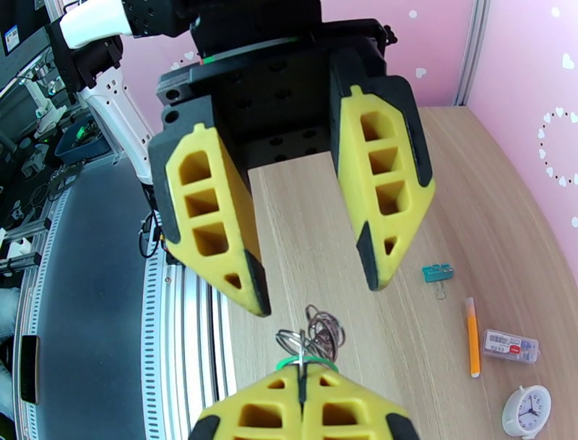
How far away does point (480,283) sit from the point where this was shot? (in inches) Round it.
18
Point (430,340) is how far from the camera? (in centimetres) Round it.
41
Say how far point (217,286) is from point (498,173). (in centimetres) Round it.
73
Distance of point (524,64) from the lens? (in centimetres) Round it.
49
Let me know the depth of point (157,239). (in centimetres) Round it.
54
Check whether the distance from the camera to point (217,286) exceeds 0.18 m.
no
